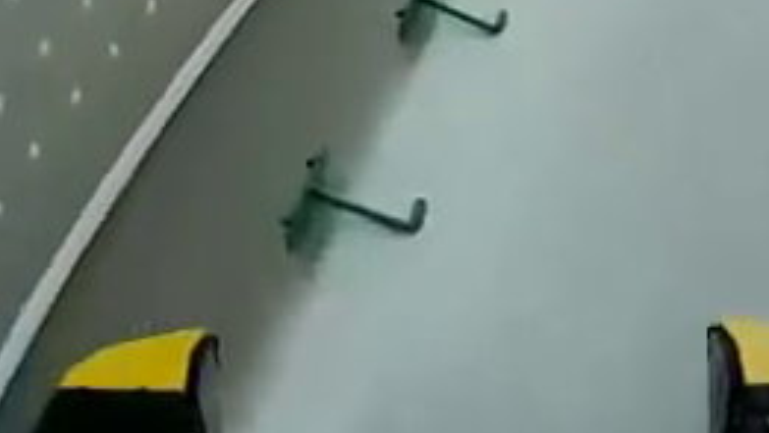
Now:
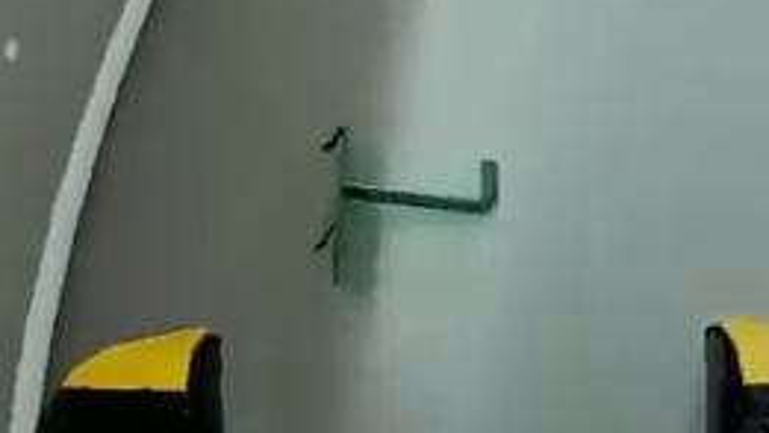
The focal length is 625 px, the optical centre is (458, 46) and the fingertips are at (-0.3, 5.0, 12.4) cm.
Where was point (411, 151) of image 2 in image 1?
[370, 182]
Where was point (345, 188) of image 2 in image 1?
[312, 190]
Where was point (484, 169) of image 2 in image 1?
[416, 204]
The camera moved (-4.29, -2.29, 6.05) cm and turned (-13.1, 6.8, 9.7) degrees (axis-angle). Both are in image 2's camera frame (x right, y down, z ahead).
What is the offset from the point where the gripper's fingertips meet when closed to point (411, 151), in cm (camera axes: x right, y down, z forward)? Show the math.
Match in image 1: (370, 182)
Lens distortion: small
Corrected for the turn = (370, 182) rotated by (13.1, -6.8, -9.7) degrees = (308, 58)
Disparity in x = 308 - 411 = -103 px
Pixels from centre = 308 - 458 = -150 px
Depth = (focal length * move right - pixels from centre * move ahead) / disparity = (625 * (-4.29) - (-150) * 6.05) / (-103) = (-2681.25 - (-907.5)) / (-103) = -1773.75 / (-103) = 17.2 cm
Right of the camera = (x - centre x) * depth / focal length = (411 - 458) * 17.2 / 625 = -1.3 cm
Down from the camera = (y - centre y) * depth / focal length = (151 - 46) * 17.2 / 625 = 2.9 cm
From the fingertips = (right, down, depth) - fingertips = (-1.3, 2.9, 17.2) - (-0.3, 5.0, 12.4) = (-1.0, -2.1, 4.8) cm
Would closing now pinch that exact spot? no
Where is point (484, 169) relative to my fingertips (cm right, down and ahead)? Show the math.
Match in image 1: (416, 204)
Lens distortion: small
Corrected for the turn = (416, 204) rotated by (13.1, -6.8, -9.7) degrees = (358, 70)
Disparity in x = 358 - 484 = -126 px
Pixels from centre = 358 - 458 = -100 px
Depth = (focal length * move right - pixels from centre * move ahead) / disparity = (625 * (-4.29) - (-100) * 6.05) / (-126) = (-2681.25 - (-605)) / (-126) = -2076.25 / (-126) = 16.5 cm
Right of the camera = (x - centre x) * depth / focal length = (484 - 458) * 16.5 / 625 = 0.7 cm
Down from the camera = (y - centre y) * depth / focal length = (169 - 46) * 16.5 / 625 = 3.2 cm
From the fingertips = (right, down, depth) - fingertips = (0.7, 3.2, 16.5) - (-0.3, 5.0, 12.4) = (1.0, -1.8, 4.1) cm
Would closing now pinch that exact spot? no
